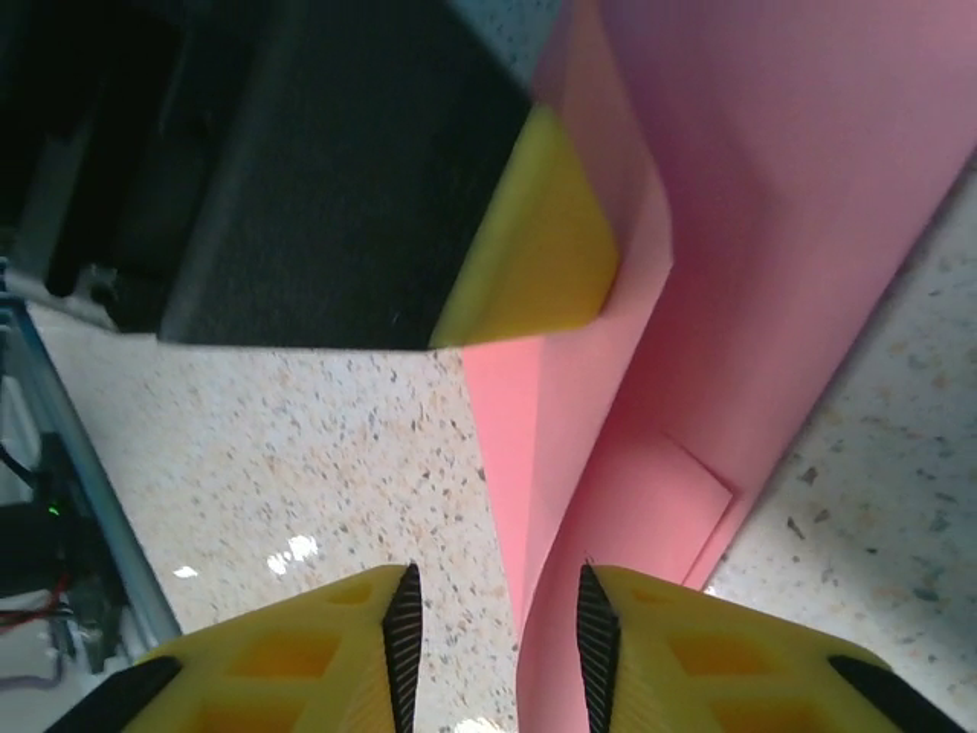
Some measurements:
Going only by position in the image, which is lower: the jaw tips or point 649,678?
Point 649,678 is lower in the image.

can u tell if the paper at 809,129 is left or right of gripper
Right, judging by the image.

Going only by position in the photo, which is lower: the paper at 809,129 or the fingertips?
The fingertips are lower in the photo.

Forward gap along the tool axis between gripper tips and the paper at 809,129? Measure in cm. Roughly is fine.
Looks like 5 cm.

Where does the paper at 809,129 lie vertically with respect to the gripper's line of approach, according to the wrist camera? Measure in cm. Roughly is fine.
Just 6 cm up.

